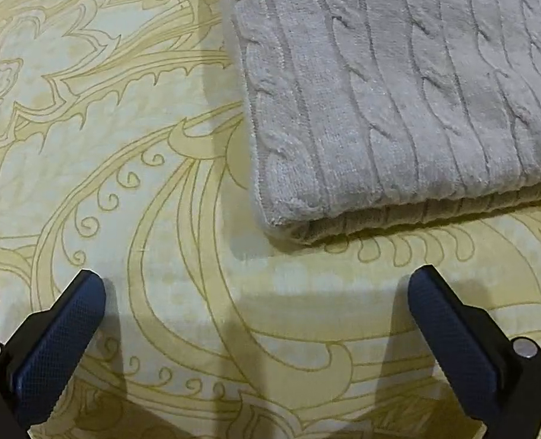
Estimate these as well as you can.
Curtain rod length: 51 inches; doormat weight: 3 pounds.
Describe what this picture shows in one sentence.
A grey cable-knit textile lies folded on a pale yellow patterned fabric, with two dark gripper fingertips visible at the lower left and lower right.
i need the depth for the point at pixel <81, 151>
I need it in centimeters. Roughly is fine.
13 cm.
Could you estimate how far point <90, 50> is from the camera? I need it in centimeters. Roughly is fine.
15 cm.
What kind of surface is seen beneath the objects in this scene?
It is a pale yellow fabric with a swirling, paisley-like pattern.
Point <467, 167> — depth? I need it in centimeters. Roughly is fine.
12 cm.
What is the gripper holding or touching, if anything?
Nothing; its fingers are open.
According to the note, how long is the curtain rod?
The curtain rod is 51 inches long.
